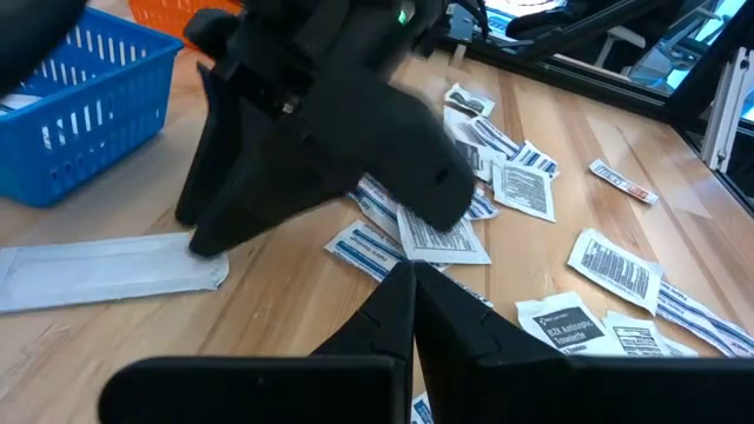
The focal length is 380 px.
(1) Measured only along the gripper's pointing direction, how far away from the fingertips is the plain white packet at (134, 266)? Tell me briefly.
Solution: Something like 0.056 metres.
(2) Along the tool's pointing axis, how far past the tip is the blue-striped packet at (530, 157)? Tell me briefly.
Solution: 0.235 metres more.
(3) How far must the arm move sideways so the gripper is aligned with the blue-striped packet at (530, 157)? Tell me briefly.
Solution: Approximately 0.121 metres right.
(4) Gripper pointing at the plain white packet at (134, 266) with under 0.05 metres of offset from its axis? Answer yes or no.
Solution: no
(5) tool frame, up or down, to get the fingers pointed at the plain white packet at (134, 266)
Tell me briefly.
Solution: The gripper should go down.
